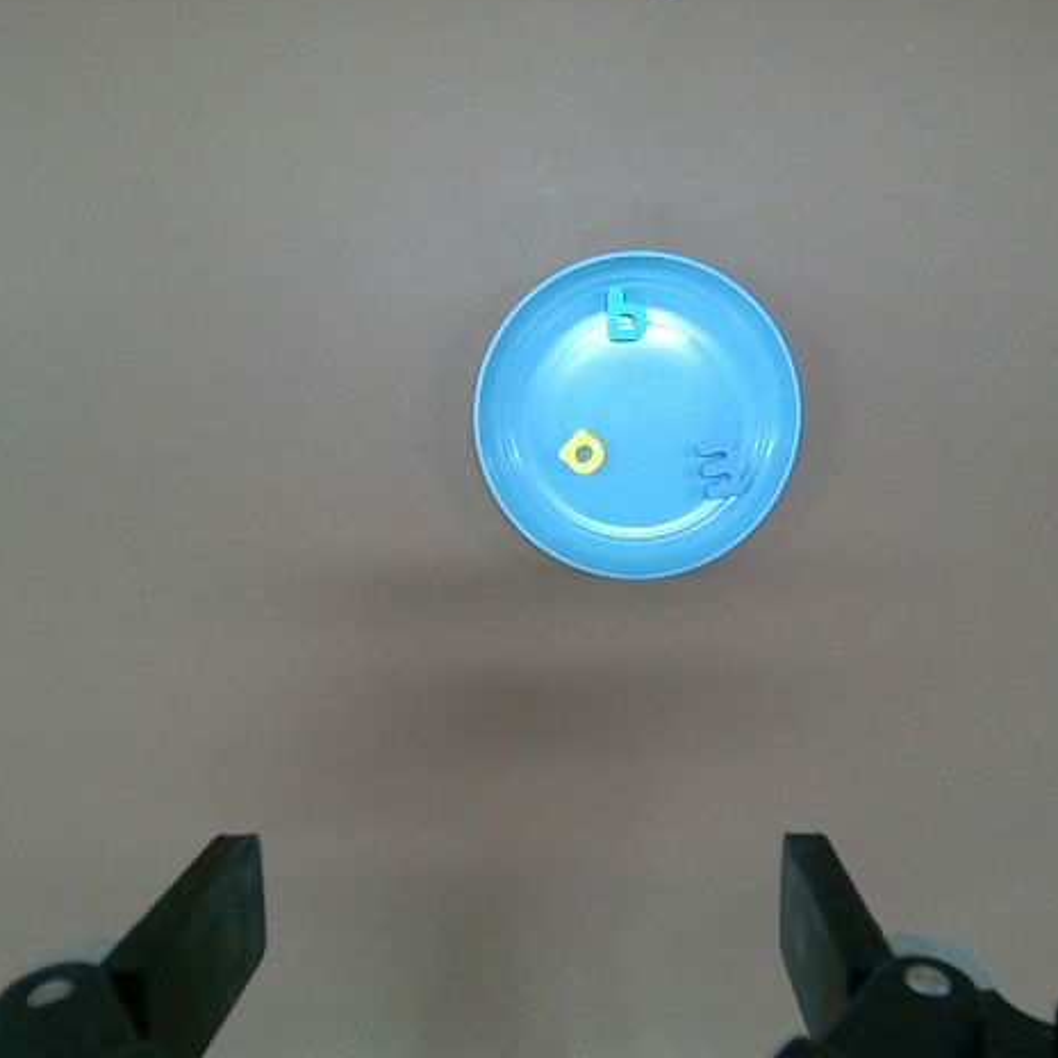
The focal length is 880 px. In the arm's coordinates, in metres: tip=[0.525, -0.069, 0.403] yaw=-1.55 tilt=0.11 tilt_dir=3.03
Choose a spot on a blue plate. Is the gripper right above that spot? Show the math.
Blue plate: pixel (635, 410)
Where the gripper would land: (573, 494)
Offset right in the picture ≈ 0.040 m
Offset up in the picture ≈ 0.051 m
Picture right, in the arm's axes = (cos(yaw), sin(yaw)) = (cos(-1.55), sin(-1.55)) = (0.021, -1.000)
Picture up, in the arm's axes = (-sin(yaw), cos(yaw)) = (1.000, 0.021)
Move = offset right × picture right + offset up × picture up = 0.040 × (0.021, -1.000) + 0.051 × (1.000, 0.021) = (0.052, -0.039) m
Target = tip + move = (0.525, -0.069) + (0.052, -0.039) = (0.577, -0.108) m
Distance to move = √(0.052² + (-0.039)²) = 0.065 m
Lined up (within 0.02 m)? 0.065 ≥ 0.02, so no
